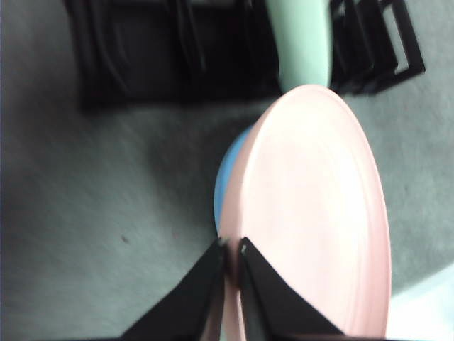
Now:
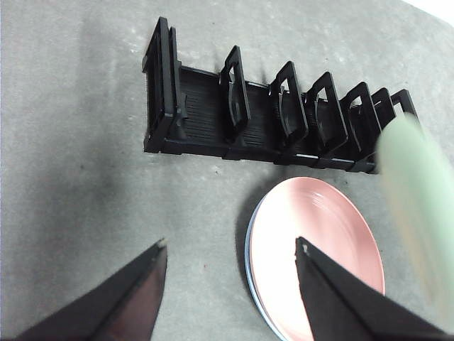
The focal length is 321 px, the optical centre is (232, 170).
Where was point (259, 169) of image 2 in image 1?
[228, 112]
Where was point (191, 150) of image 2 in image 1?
[138, 102]
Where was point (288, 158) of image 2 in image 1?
[259, 94]
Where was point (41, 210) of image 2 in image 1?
out of view
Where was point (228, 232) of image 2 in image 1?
[197, 193]
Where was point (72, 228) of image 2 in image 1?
[5, 222]
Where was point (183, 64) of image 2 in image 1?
out of view
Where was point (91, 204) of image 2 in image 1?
[23, 190]
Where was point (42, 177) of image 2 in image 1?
out of view
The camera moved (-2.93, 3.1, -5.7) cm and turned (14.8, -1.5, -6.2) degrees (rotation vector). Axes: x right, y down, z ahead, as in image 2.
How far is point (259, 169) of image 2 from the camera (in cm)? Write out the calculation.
In image 1: (228, 112)
Lens distortion: small
With the camera's turn undone = (228, 112) rotated by (-14.8, 1.5, 6.2) degrees = (238, 196)
Shift in y = 196 - 169 = 27 px
Pixels from centre = 196 - 170 = 26 px
Depth = (focal length × move down - pixels from centre × move ahead) / shift = (321 × 3.1 - 26 × (-5.7)) / 27 = (995.1 - (-148.2)) / 27 = 1143.3 / 27 = 42.3 cm
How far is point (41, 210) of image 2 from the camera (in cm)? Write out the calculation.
In image 1: out of view, so can't triangulate
Estimated depth ≈ 28.7 cm
